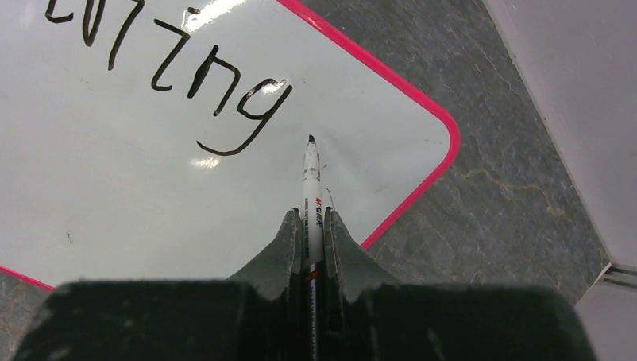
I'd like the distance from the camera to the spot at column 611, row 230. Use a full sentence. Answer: The scene depth at the spot at column 611, row 230 is 21.1 inches.
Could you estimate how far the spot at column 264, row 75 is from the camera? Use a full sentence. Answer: Measured from the camera, the spot at column 264, row 75 is 7.3 inches away.
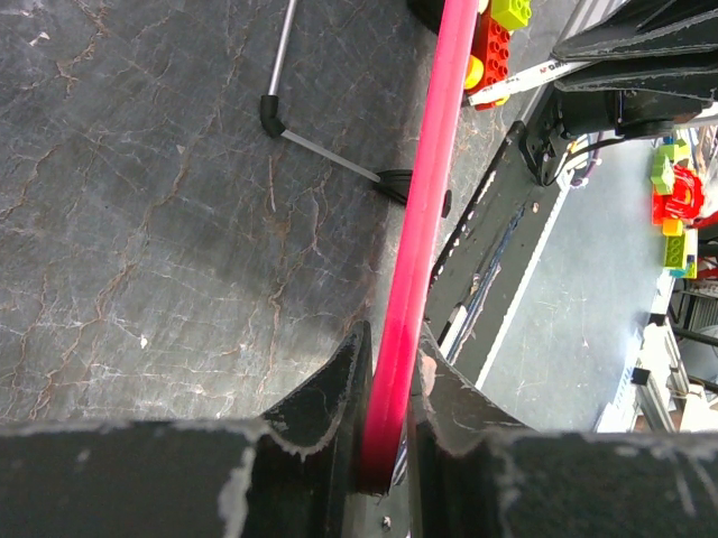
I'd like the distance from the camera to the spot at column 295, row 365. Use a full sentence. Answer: The scene depth at the spot at column 295, row 365 is 13.0 inches.
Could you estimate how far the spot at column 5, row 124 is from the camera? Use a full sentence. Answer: Measured from the camera, the spot at column 5, row 124 is 8.8 inches away.
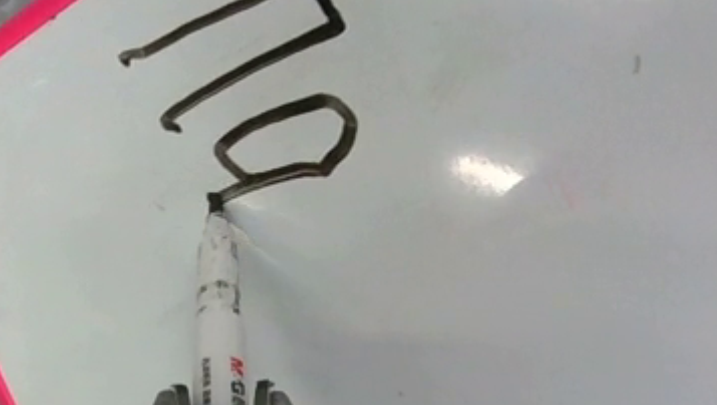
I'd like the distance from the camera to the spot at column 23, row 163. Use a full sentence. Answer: The scene depth at the spot at column 23, row 163 is 7.9 inches.
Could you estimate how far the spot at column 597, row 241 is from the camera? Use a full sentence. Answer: Measured from the camera, the spot at column 597, row 241 is 6.3 inches away.
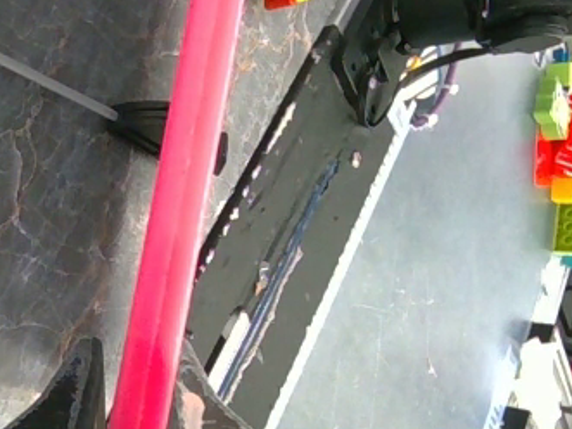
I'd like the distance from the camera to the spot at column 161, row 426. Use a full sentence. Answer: The scene depth at the spot at column 161, row 426 is 3.1 inches.
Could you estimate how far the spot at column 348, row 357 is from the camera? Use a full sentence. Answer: Measured from the camera, the spot at column 348, row 357 is 22.3 inches away.
